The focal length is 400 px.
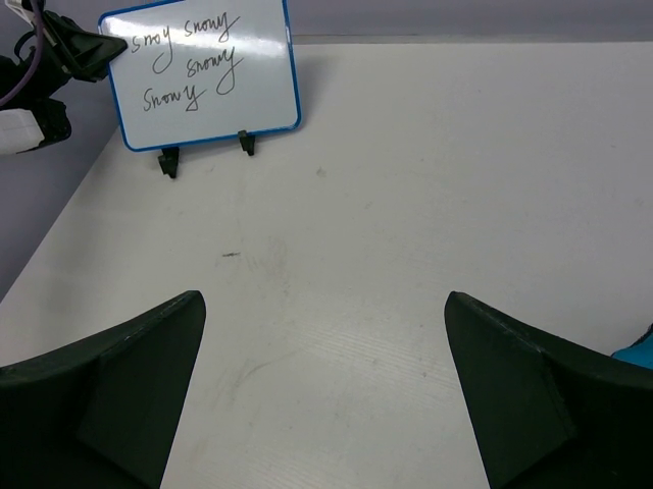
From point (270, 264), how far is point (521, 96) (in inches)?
15.50

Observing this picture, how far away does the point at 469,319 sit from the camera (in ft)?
0.398

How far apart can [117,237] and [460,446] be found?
1.888 ft

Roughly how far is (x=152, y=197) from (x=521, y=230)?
0.556m

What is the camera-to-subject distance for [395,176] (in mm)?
526

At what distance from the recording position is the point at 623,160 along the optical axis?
435 millimetres

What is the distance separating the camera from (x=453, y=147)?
20.34 inches

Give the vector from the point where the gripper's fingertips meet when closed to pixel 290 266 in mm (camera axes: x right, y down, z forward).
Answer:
(-41, 11, 365)

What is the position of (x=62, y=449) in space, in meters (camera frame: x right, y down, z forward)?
(-0.047, 0.037, 0.072)

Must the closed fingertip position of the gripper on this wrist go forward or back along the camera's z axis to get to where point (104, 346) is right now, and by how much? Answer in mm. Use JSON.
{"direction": "back", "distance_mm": 59}

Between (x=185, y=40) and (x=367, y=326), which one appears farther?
(x=185, y=40)

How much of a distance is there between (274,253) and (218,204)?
0.140 m

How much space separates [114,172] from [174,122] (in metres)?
0.186

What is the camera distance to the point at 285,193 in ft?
1.884

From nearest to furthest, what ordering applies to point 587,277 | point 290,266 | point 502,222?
point 587,277 < point 502,222 < point 290,266

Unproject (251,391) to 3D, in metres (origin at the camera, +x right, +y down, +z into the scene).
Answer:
(-0.083, 0.169, 0.455)

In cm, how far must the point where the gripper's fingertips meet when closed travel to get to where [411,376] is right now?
29.7

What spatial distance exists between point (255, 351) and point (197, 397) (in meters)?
0.088

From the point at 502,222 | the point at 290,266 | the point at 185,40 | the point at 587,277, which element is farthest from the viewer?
the point at 185,40

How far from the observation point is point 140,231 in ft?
2.090

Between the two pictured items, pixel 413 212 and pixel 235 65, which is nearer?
pixel 413 212

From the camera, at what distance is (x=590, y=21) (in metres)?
0.540

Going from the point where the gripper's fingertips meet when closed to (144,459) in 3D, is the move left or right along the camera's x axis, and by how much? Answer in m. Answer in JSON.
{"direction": "left", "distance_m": 0.043}

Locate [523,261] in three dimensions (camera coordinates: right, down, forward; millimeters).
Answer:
(211, 19, 422)

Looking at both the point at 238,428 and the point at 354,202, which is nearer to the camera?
the point at 238,428

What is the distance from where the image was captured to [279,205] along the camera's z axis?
567 mm

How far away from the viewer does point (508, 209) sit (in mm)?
453
